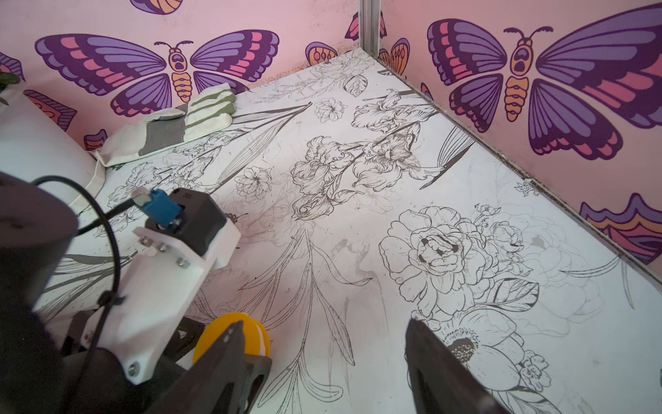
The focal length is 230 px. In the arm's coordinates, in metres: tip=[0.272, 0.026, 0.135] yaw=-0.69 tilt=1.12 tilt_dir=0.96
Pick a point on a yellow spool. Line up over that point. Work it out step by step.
Yellow spool: at (256, 335)
Going straight down, the gripper lands at: (351, 366)
Gap right in the picture ≈ -0.075 m
Gap up in the picture ≈ 0.017 m
Picture right, in the arm's axes = (cos(yaw), sin(yaw)) = (cos(-0.69), sin(-0.69)) = (0.771, -0.637)
Picture up, in the arm's axes = (-sin(yaw), cos(yaw)) = (0.637, 0.771)
Move = gap right × picture right + gap up × picture up = -0.075 × (0.771, -0.637) + 0.017 × (0.637, 0.771) = (-0.047, 0.061) m
New position = tip + move = (0.272, 0.026) + (-0.047, 0.061) = (0.225, 0.087) m
Distance to move = √((-0.047)² + 0.061²) = 0.077 m
Lined up already (within 0.02 m)? 0.077 ≥ 0.02, so no
